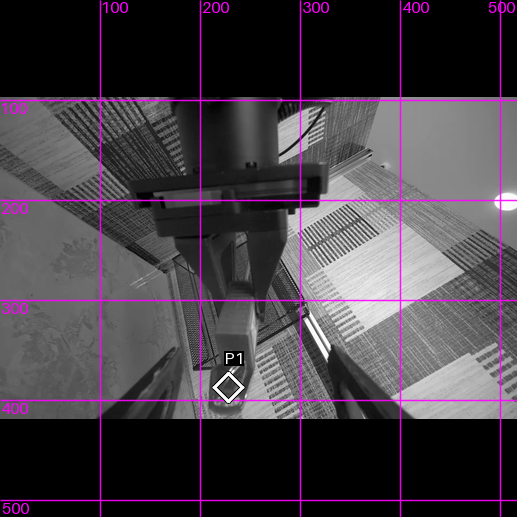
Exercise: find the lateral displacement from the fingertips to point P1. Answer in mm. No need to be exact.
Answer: left 13 mm
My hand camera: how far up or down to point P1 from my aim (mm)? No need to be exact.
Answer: down 12 mm
